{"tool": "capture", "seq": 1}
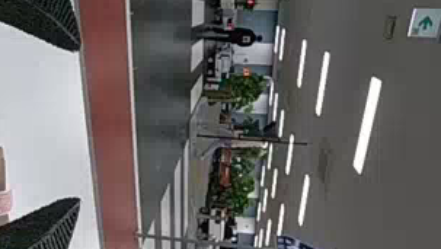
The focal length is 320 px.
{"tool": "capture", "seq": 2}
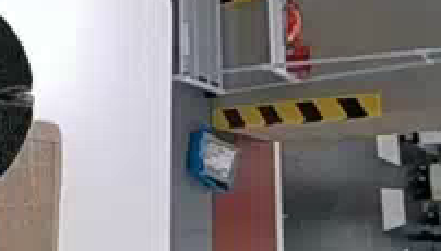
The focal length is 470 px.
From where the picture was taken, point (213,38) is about 7.5 feet away.
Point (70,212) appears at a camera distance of 1.4 feet.
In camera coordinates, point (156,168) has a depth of 1.8 feet.
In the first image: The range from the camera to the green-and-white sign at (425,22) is 8.7 feet.
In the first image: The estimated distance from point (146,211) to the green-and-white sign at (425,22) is 11.5 feet.
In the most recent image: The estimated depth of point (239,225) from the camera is 8.5 feet.
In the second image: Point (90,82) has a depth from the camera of 1.5 feet.
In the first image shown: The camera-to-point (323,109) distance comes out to 20.5 feet.
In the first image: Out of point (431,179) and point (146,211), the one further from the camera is point (146,211).
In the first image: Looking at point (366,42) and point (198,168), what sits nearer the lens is point (366,42).
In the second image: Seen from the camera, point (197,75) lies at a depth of 6.9 feet.
